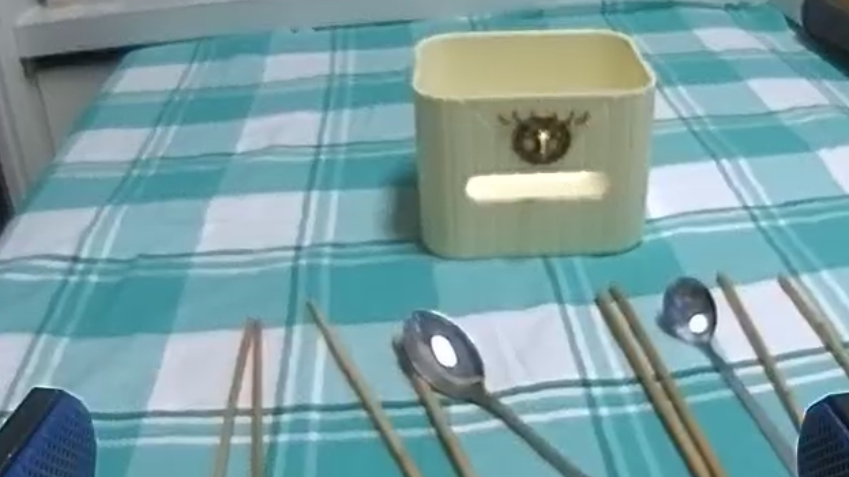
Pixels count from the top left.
0.094 meters of clearance, enough for the cream plastic utensil box at (534, 127)? Answer yes or no.
No.

what is distance between the cream plastic utensil box at (534, 127) and the metal spoon at (436, 349)
Give it in m. No need to be exact. Number only.
0.16

From where this photo was taken, how far away is the cream plastic utensil box at (534, 127), in m? No need to be exact. Number only.
0.54

